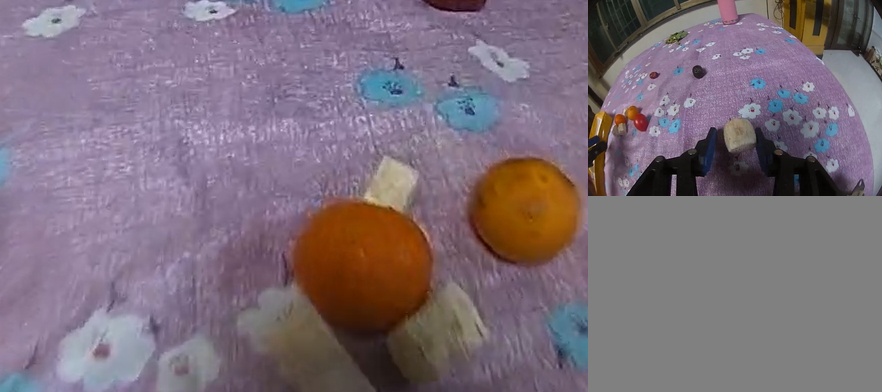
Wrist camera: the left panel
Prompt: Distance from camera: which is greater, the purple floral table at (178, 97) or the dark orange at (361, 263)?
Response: The purple floral table.

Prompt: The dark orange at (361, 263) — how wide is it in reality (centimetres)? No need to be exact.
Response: 3 cm.

